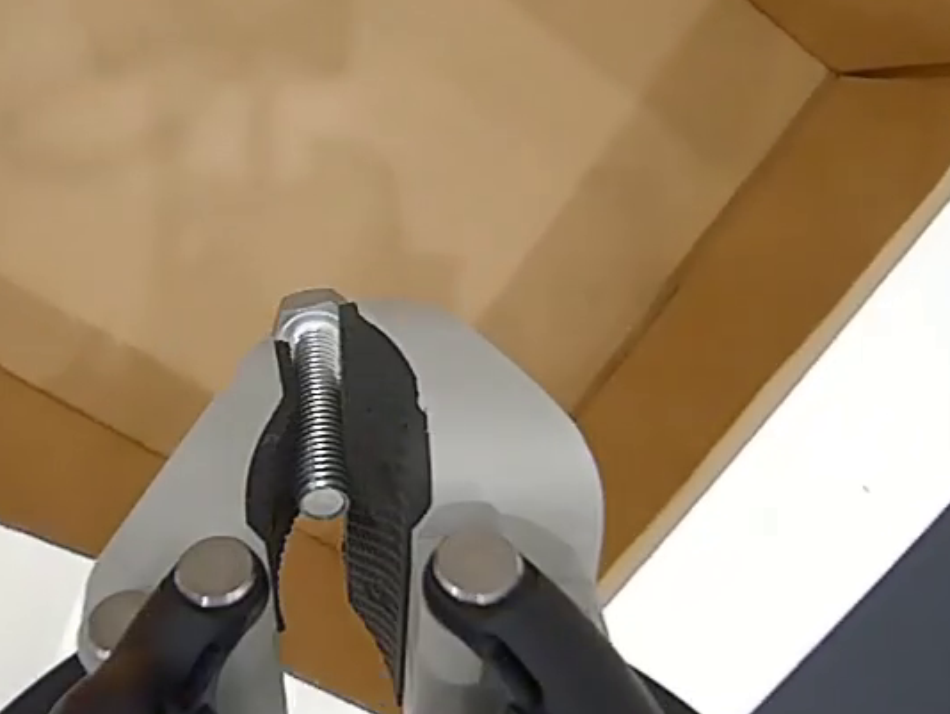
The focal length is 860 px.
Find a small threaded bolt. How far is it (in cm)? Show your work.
Location: (305, 317)
Edges: (306, 293), (317, 519)
Apparent span = sqrt((317 - 306)^2 + (519 - 293)^2) = 226 px
True span ≈ 3.3 cm
Distance from the camera = focal length * true span / apparent span = 860 * 3.3 / 226 = 12.6 cm
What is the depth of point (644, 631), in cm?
30.2
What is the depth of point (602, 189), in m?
0.242
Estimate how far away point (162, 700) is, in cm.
7.6
